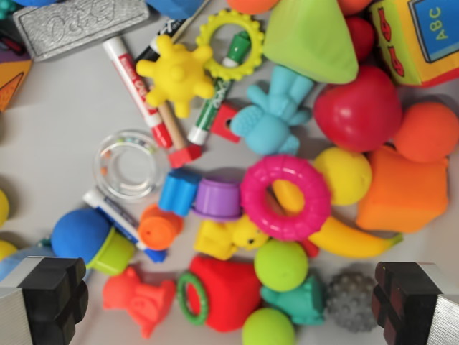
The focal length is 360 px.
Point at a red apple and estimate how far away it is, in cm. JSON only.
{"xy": [357, 108], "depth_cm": 32.6}
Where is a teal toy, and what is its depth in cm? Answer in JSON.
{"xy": [302, 301], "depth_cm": 41.8}
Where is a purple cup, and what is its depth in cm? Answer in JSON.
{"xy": [216, 198], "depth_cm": 38.3}
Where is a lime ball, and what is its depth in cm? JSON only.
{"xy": [281, 264], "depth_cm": 39.8}
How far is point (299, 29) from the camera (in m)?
0.290
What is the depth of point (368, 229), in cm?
43.7
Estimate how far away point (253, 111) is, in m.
0.360
